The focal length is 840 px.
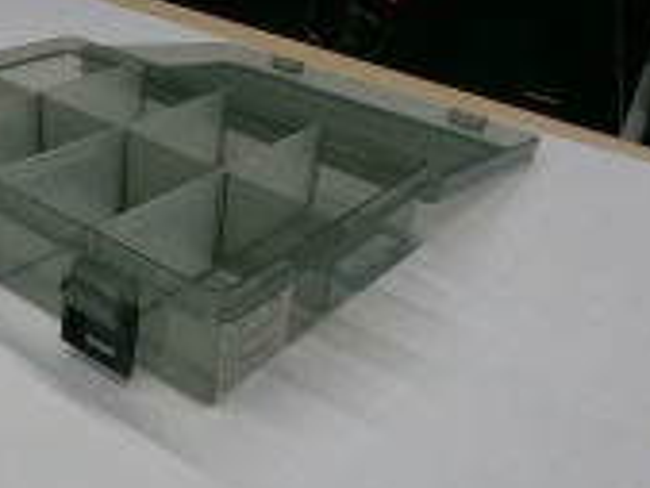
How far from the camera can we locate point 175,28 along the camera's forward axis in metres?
0.57

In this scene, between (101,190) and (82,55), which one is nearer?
(101,190)

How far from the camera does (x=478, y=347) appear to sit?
0.29 metres

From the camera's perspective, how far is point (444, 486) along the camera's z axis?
9.09 inches

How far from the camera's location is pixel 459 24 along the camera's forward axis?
205.6 centimetres

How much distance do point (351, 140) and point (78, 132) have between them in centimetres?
10.7

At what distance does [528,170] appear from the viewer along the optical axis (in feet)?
1.42

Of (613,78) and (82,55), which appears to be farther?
(613,78)

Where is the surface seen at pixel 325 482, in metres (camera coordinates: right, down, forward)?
(0.000, 0.064, 0.225)

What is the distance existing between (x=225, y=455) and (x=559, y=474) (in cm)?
9.4

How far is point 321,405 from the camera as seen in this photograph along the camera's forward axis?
9.91 inches

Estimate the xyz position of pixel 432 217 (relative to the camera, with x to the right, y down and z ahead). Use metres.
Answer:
(0.046, -0.011, 0.372)

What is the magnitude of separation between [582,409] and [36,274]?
179 mm

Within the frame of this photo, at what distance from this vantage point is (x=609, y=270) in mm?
354

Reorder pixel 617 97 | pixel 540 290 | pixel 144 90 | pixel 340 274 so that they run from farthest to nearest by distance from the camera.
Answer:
pixel 617 97, pixel 144 90, pixel 540 290, pixel 340 274

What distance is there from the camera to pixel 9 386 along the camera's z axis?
0.24m

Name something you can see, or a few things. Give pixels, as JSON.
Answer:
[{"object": "box", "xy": [144, 197]}]

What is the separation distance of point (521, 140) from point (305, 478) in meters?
0.27
